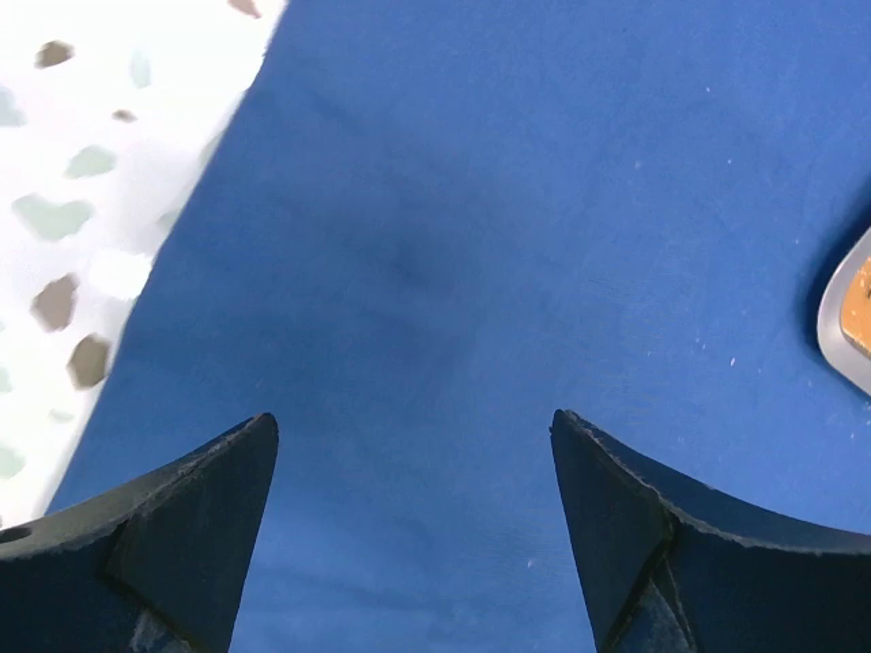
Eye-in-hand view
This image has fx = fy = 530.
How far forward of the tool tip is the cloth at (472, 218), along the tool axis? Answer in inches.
3.3in
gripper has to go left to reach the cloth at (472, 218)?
no
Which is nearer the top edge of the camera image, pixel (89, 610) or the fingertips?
the fingertips
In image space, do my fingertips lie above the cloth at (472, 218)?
no
